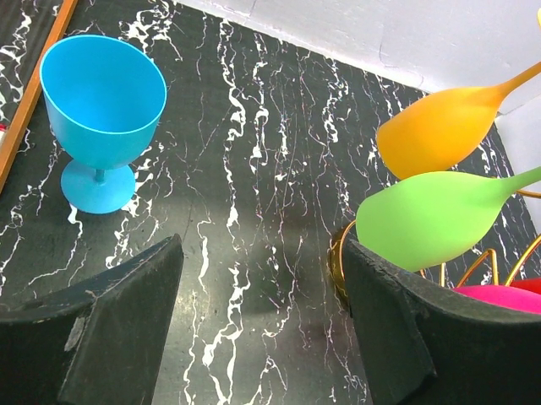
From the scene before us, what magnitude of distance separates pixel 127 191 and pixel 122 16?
0.897 ft

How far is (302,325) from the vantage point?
0.404m

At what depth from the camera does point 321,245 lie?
1.516 feet

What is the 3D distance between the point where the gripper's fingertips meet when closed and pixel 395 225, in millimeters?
163

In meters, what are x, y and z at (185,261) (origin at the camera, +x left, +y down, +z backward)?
(0.089, 0.064, -0.373)

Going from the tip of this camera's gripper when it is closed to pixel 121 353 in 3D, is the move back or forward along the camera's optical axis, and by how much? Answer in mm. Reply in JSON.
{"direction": "back", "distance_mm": 61}

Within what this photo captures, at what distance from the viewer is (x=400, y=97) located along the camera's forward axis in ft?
2.281

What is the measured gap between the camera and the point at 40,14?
408mm

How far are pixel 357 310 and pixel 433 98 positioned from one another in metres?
0.285

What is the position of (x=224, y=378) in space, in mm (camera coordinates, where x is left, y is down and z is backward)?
(42, 182, -344)

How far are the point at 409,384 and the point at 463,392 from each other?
19mm

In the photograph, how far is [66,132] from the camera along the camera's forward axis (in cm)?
22.5

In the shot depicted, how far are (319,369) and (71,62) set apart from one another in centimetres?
39.8

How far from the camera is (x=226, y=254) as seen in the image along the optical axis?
1.301 ft

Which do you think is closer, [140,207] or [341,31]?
[140,207]

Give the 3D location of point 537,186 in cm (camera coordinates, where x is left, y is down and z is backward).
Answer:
(-64.2, -4.4, -77.0)

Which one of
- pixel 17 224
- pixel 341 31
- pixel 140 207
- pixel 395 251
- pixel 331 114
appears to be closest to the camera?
pixel 395 251

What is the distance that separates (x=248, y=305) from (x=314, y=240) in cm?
13.5

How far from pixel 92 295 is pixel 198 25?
54.0 cm

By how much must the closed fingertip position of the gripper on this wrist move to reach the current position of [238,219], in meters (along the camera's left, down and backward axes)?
(0.031, 0.000, -0.273)

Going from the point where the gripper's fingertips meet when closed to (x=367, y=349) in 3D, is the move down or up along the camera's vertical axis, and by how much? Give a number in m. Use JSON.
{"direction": "down", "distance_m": 0.030}

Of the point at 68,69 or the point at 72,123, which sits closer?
the point at 72,123

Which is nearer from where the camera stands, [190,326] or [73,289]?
[73,289]

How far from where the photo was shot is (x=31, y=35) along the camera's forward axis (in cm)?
39.3

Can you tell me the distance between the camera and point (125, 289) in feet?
0.298

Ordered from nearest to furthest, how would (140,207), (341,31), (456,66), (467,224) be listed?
(467,224) → (140,207) → (341,31) → (456,66)

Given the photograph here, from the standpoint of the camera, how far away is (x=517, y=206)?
2.411ft
